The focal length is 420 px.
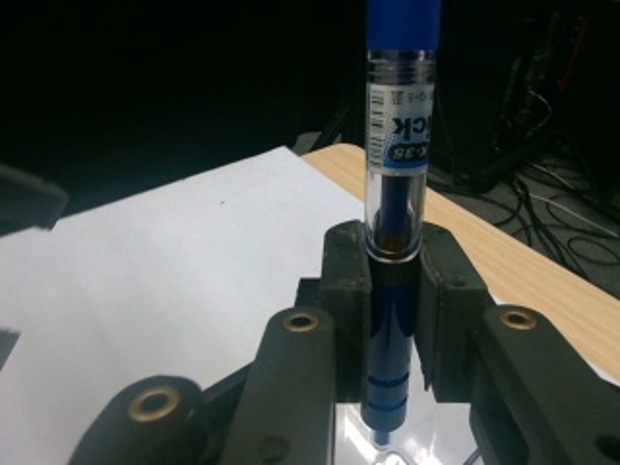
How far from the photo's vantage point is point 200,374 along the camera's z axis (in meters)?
0.262

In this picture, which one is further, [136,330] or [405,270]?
[136,330]

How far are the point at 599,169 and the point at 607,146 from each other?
3.29 inches

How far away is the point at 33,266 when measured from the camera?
340 millimetres

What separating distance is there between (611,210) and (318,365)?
1.646 m

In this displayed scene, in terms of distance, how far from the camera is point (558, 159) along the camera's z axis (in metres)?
1.625

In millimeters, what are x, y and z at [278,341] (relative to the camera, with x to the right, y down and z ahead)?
(-5, 17, 66)

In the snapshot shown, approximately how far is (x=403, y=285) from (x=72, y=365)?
253 millimetres

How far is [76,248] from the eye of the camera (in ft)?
1.167

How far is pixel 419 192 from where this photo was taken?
0.085 meters

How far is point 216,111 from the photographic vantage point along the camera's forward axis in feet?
1.895

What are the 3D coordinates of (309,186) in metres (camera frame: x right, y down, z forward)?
(0.000, -0.045, 0.422)

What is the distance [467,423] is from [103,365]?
0.220 m

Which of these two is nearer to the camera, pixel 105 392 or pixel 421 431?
pixel 421 431

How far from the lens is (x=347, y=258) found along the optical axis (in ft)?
0.286

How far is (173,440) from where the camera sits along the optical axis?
0.052m

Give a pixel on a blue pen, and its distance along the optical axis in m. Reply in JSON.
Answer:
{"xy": [402, 117], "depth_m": 0.077}

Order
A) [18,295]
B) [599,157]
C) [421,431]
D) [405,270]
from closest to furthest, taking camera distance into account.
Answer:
[405,270]
[421,431]
[18,295]
[599,157]
